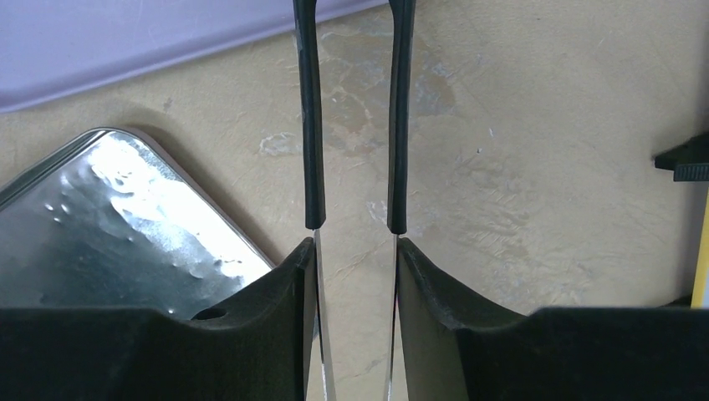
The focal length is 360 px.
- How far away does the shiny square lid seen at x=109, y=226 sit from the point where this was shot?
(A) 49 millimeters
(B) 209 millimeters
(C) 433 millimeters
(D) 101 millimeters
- B
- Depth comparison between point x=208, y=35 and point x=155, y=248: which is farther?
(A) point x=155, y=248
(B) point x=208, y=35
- A
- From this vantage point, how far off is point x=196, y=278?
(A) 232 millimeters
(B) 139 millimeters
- A
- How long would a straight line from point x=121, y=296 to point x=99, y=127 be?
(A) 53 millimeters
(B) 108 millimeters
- B
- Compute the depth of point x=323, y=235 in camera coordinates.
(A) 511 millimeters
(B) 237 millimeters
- B
